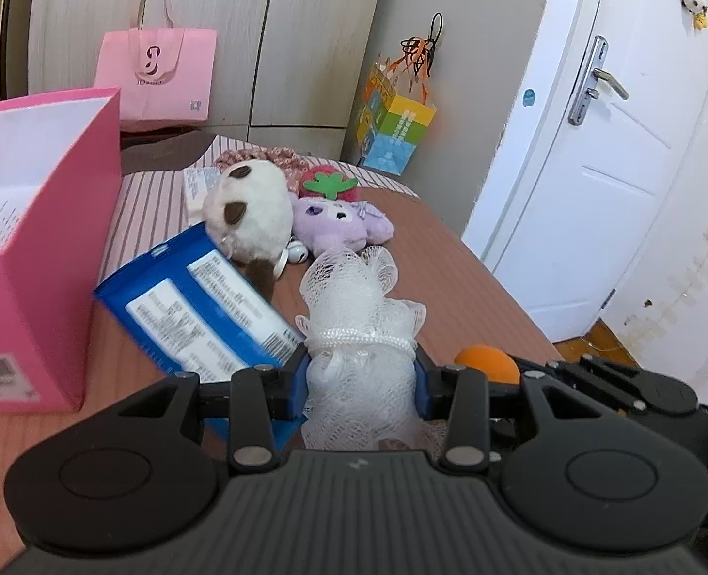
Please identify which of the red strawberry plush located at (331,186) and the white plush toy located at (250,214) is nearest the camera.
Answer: white plush toy
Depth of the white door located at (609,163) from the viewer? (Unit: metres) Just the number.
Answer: 0.74
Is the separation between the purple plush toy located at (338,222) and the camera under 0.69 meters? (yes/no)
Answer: Yes
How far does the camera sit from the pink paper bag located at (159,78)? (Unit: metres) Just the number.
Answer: 0.67
